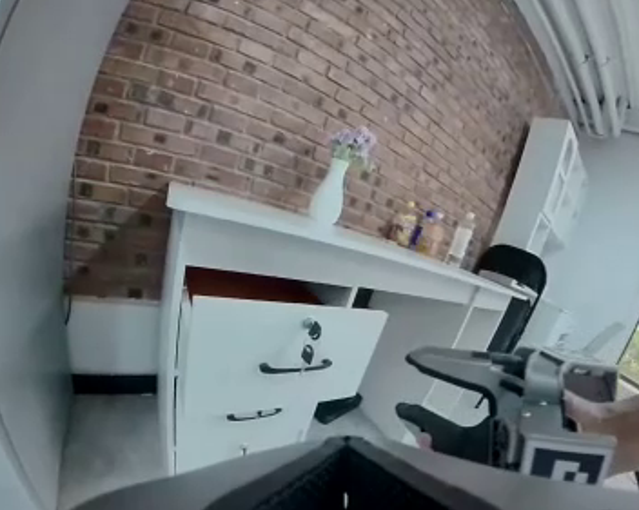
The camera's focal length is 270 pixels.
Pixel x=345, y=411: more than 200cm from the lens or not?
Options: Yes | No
No
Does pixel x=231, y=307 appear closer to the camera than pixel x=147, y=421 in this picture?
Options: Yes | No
Yes
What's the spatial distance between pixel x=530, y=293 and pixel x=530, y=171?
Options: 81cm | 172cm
81cm
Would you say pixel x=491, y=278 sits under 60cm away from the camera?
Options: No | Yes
No
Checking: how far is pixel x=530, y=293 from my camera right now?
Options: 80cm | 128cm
128cm
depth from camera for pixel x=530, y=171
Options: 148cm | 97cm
148cm
